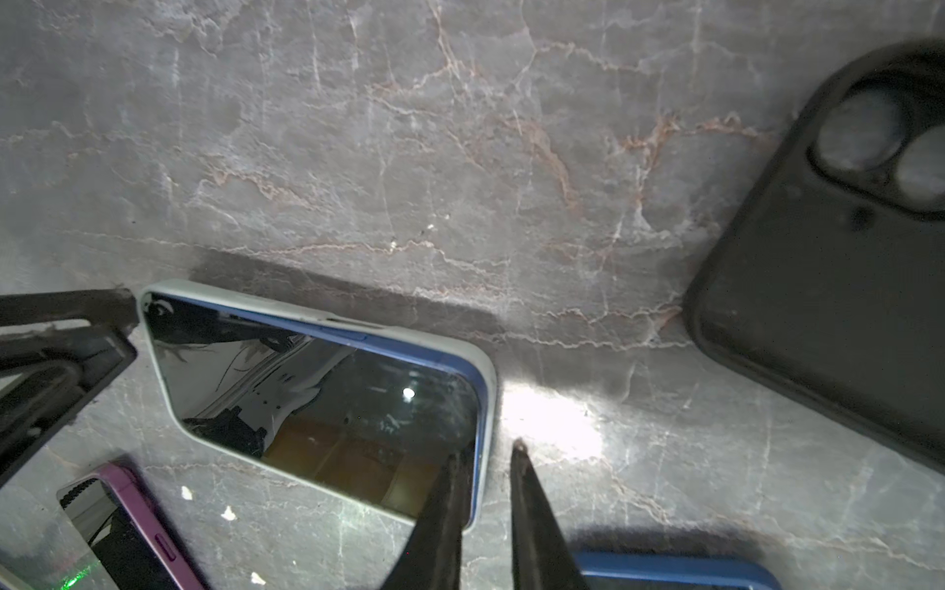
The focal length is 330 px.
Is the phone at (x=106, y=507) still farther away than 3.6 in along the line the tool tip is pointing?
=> no
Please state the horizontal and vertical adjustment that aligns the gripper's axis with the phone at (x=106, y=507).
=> left: 8.5 in / down: 4.2 in
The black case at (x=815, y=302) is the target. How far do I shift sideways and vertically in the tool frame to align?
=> right: 3.4 in / up: 1.7 in
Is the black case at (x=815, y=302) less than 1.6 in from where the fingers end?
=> no
